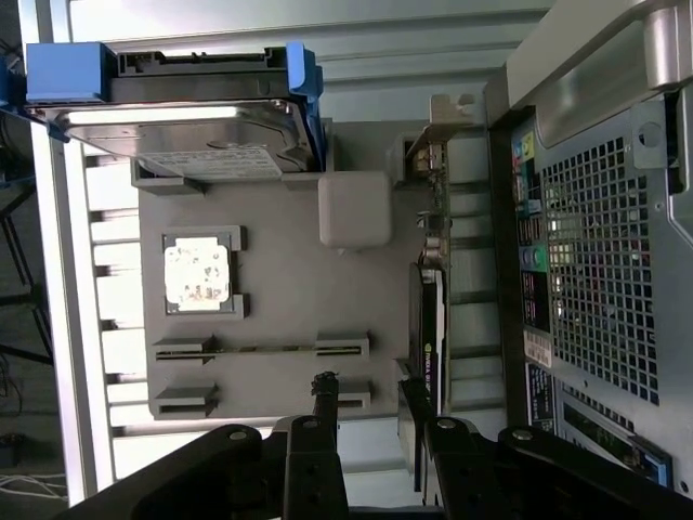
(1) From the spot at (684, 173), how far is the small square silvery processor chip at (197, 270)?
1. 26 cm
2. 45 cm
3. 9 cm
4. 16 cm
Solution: 1
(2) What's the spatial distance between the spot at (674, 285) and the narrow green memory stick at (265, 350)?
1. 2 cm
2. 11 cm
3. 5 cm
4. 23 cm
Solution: 4
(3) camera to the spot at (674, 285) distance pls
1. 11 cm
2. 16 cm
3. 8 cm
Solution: 2
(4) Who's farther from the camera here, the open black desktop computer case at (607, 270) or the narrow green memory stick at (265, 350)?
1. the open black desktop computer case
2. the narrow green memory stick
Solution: 2
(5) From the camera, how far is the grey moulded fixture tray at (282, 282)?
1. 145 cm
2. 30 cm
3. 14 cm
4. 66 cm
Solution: 2
